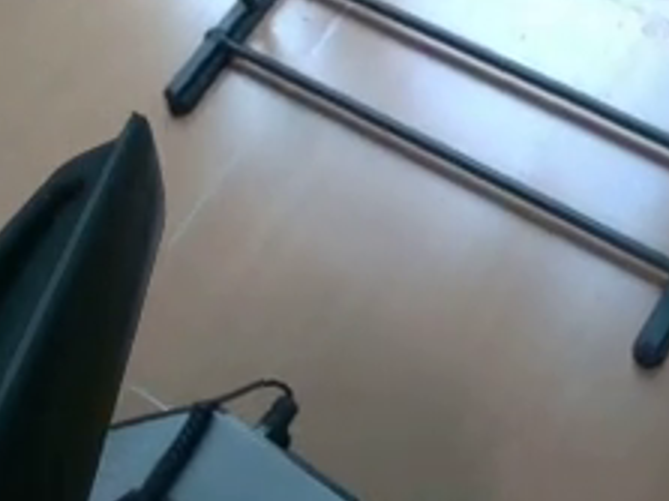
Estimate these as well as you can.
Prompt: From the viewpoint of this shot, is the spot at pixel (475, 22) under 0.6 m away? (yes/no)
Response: No

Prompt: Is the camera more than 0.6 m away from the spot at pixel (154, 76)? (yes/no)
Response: Yes

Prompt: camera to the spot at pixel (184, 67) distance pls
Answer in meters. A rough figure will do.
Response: 1.4 m

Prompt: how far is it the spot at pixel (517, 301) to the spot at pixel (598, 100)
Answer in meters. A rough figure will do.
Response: 0.3 m

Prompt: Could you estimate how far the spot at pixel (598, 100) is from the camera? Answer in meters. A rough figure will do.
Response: 1.3 m

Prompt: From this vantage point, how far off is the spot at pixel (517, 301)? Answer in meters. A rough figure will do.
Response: 1.2 m

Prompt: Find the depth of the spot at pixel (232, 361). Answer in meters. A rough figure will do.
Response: 1.2 m

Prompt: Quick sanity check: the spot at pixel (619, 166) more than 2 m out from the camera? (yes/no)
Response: No

